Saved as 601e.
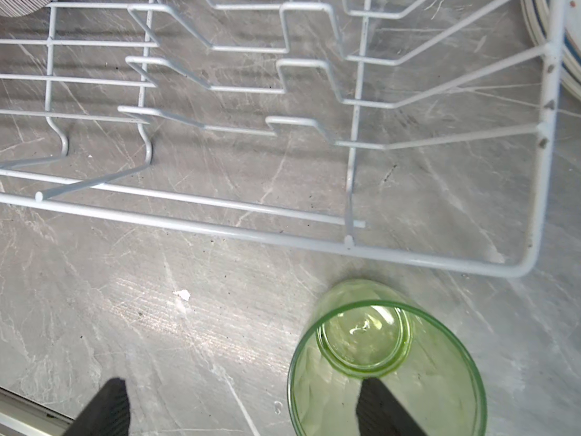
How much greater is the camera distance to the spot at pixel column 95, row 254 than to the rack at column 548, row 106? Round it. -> 14 centimeters
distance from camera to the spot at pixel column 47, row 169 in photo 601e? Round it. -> 27 centimeters
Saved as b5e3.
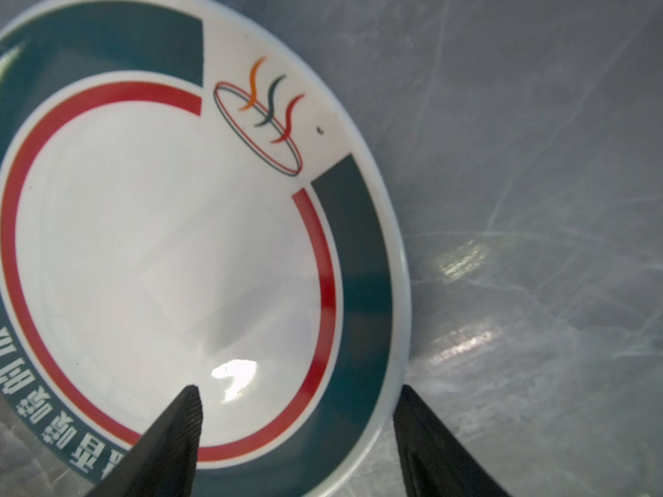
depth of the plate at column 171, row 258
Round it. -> 10 centimeters
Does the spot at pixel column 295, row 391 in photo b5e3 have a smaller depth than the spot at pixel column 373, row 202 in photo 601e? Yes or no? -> yes
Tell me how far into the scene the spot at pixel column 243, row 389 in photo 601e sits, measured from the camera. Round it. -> 27 centimeters
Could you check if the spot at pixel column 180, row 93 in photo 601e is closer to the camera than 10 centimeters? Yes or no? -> no
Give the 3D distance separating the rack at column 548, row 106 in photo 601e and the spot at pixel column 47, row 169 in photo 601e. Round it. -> 32 centimeters
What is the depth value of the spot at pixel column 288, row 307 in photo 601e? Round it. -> 26 centimeters
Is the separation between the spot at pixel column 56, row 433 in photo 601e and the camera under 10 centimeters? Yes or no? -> no
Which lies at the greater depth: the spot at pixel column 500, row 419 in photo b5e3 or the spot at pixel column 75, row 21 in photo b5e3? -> the spot at pixel column 500, row 419 in photo b5e3
